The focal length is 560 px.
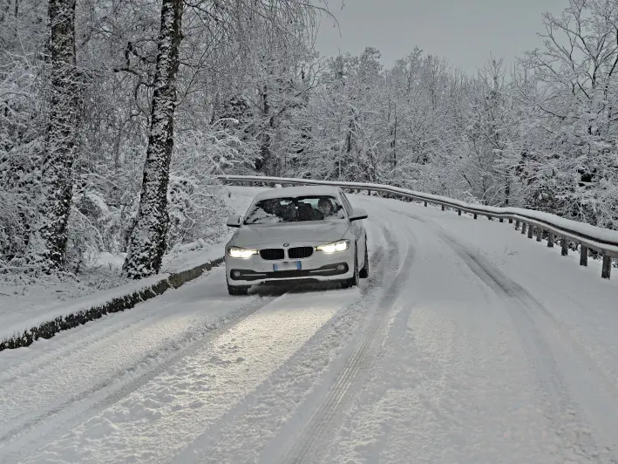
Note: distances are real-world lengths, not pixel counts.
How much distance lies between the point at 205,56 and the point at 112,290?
505 centimetres

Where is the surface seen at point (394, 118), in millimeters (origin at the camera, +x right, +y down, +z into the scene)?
(8003, -10654, 52014)

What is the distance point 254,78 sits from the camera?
11645 millimetres

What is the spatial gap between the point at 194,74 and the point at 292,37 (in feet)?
7.16

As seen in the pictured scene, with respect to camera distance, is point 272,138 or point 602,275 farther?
point 272,138

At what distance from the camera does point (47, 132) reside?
941 centimetres

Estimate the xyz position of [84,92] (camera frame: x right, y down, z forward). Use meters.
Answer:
(-4.08, -2.55, 10.18)

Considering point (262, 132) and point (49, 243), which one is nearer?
point (49, 243)

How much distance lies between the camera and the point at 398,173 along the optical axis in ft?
165

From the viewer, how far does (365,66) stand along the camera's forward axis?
51.9 metres

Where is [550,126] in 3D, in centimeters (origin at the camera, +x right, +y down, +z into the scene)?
(1072, -470, 2459)

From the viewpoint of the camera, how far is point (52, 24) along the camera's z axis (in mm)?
9168

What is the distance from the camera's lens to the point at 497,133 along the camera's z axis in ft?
126

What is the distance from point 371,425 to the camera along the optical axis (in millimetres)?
3490

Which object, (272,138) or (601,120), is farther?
(272,138)

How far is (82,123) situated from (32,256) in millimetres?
2603

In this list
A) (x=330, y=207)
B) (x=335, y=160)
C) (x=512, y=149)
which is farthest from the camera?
(x=335, y=160)

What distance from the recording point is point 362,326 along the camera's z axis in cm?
597

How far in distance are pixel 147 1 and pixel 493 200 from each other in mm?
31325

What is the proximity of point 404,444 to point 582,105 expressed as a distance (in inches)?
920

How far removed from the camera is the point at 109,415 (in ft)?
12.5

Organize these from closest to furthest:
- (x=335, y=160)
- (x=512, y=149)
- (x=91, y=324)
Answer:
(x=91, y=324)
(x=512, y=149)
(x=335, y=160)

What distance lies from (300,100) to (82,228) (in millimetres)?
38073
